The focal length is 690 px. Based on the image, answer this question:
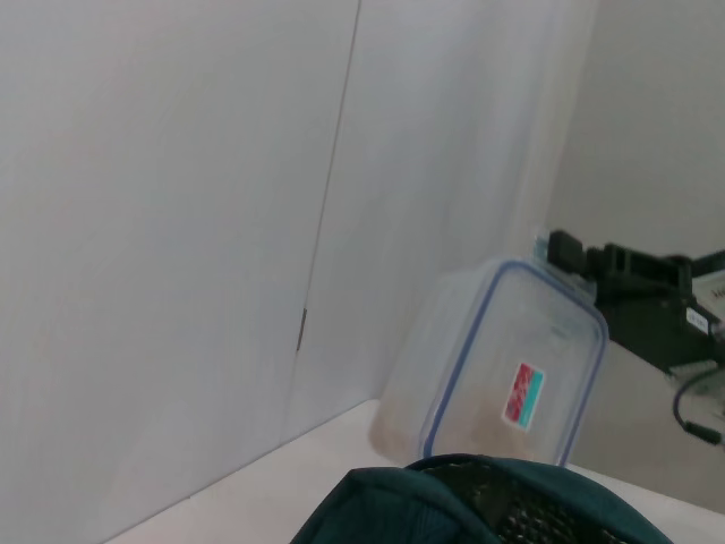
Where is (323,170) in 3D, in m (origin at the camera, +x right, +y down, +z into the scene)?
(-0.029, -0.095, 0.626)

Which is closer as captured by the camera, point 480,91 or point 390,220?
point 390,220

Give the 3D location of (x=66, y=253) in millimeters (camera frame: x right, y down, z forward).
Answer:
(-162, -13, 390)

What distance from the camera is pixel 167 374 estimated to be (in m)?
0.499

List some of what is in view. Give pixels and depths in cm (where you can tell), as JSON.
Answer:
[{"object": "lunch box", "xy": [499, 363]}, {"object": "white wall", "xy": [171, 227], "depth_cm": 46.3}]

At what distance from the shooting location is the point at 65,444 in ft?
1.402

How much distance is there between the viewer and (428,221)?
0.903m

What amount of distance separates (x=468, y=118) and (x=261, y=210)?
47.6cm

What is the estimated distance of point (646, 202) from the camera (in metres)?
1.558

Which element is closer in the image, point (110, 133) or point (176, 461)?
point (110, 133)

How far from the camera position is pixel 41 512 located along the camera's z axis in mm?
424

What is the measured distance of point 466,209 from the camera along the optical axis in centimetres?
103.5

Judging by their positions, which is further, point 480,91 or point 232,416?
point 480,91

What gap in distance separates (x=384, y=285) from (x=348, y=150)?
21.6cm

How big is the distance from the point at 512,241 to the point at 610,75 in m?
0.519

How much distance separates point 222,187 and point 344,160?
185 mm

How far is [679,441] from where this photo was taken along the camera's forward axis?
155.6cm

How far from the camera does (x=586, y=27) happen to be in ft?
4.890
